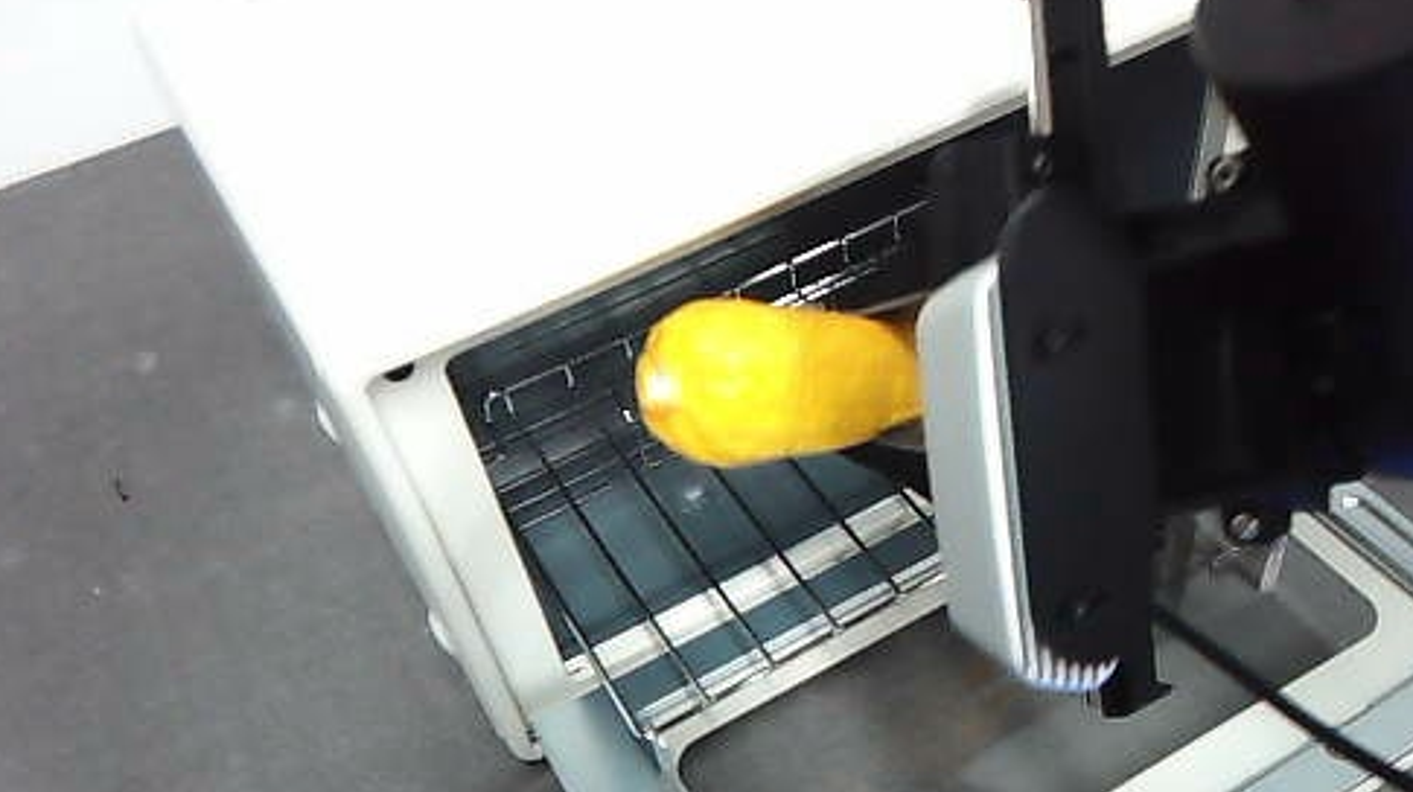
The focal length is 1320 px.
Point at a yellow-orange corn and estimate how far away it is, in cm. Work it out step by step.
Location: (761, 382)
Edges: (778, 459), (795, 306)
Span in pixels = √((795 − 778)² + (459 − 306)²) = 154 px
True span ≈ 3.7 cm
Depth = focal length × true span / span in pixels = 1320 × 3.7 / 154 = 31.7 cm
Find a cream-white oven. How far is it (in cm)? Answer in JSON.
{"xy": [485, 91], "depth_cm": 36.1}
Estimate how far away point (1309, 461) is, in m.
0.23
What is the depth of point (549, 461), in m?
0.49
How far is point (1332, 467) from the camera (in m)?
0.23
